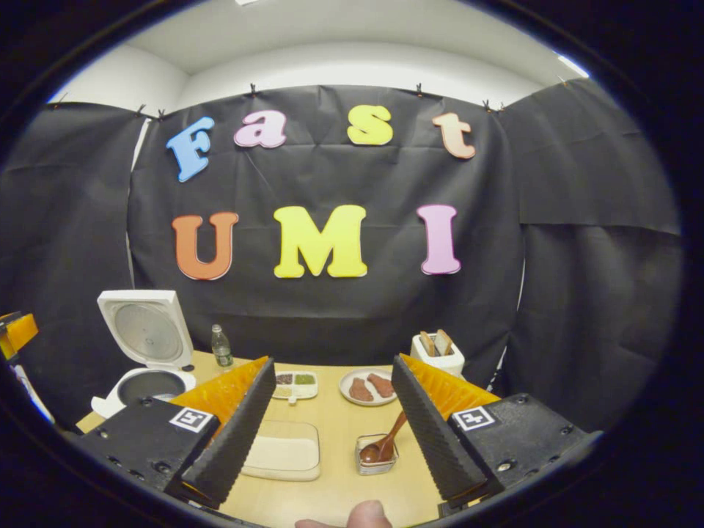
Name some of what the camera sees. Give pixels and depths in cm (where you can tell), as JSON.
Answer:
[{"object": "small divided dish", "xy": [294, 383], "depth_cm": 66.0}, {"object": "chopstick holder", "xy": [375, 468]}, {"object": "round plate", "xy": [364, 387], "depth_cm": 65.0}, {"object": "wooden table", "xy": [336, 433], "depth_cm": 44.7}, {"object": "cooker", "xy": [142, 382]}, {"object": "small bottle", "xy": [220, 346], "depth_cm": 63.5}]

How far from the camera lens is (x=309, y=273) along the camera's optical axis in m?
0.89

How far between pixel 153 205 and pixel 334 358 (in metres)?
1.13

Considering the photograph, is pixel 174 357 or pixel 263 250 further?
pixel 263 250

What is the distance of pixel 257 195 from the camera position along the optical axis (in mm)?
856

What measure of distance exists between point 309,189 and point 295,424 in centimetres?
91.7

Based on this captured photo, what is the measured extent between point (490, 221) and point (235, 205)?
1100 millimetres

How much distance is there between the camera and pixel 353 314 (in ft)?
2.95

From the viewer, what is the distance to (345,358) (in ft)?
2.99

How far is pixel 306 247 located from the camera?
895 millimetres

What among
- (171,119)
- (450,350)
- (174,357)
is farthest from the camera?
(171,119)

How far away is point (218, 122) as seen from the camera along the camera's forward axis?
77.4 centimetres

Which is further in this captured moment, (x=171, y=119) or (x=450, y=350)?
(x=171, y=119)

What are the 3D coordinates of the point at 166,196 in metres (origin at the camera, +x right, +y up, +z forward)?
(-0.821, 0.356, 0.767)

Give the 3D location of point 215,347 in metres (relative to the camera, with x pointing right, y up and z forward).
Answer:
(-0.441, -0.313, 0.629)

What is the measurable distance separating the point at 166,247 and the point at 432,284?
1.15m

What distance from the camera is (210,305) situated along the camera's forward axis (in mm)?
843

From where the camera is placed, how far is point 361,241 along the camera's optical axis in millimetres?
911
